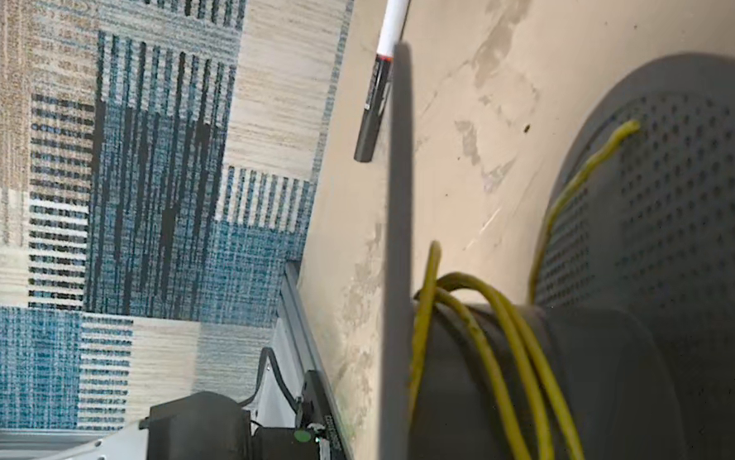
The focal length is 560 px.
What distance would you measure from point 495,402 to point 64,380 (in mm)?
753

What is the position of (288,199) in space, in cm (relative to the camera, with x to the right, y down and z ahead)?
(-10.2, -3.2, 73.9)

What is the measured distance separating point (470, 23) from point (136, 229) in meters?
0.508

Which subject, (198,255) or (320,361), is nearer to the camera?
(320,361)

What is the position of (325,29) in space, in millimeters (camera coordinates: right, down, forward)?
(-48, -214, 678)

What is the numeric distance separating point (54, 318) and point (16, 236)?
0.108 metres

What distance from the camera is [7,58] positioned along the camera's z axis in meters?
0.604

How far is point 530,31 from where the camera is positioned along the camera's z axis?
11.30 inches

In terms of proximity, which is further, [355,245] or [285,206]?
[285,206]

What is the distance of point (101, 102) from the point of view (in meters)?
0.643

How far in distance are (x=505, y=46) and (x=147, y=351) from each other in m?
0.637

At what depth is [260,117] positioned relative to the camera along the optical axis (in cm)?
69.4

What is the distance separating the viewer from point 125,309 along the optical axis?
28.79 inches

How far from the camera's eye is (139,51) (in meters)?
0.636

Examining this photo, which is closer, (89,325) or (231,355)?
(89,325)

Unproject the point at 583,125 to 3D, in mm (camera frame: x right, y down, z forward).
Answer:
(88, -39, 231)

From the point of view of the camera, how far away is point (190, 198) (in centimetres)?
70.5

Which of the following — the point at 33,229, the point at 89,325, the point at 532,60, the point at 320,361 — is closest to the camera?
the point at 532,60

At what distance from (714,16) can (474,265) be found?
0.504 ft

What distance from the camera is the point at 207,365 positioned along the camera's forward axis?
0.790m

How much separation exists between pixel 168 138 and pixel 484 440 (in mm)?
611

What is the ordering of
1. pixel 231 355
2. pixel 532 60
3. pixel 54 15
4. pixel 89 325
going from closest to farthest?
pixel 532 60 → pixel 54 15 → pixel 89 325 → pixel 231 355

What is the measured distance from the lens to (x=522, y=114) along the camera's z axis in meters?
0.282
